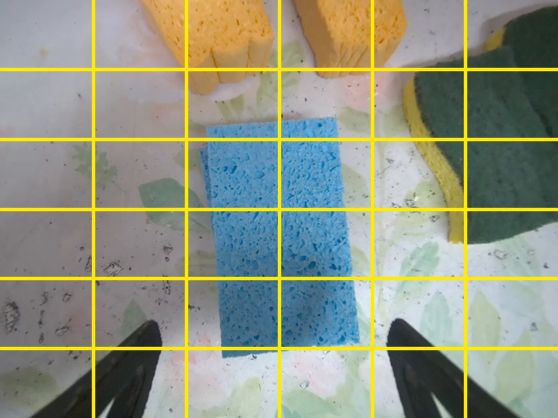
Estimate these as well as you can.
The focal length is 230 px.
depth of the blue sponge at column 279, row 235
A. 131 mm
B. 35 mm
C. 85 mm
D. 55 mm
A.
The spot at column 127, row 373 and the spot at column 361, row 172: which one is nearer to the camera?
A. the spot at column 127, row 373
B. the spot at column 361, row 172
A.
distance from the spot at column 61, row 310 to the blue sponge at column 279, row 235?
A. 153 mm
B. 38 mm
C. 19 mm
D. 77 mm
A.
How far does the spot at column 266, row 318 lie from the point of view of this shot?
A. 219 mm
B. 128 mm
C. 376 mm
B.
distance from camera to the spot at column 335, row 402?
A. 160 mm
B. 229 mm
A.
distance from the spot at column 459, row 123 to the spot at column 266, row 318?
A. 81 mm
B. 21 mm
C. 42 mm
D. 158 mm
D.
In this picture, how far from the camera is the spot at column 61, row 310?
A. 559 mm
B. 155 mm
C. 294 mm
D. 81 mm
B.
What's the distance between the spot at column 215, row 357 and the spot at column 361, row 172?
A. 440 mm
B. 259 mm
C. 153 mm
C.
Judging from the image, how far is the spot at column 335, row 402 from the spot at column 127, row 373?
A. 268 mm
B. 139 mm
B.
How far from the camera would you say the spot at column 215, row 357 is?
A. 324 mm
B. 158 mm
B.
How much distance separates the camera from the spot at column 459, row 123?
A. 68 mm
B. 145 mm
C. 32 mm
B.
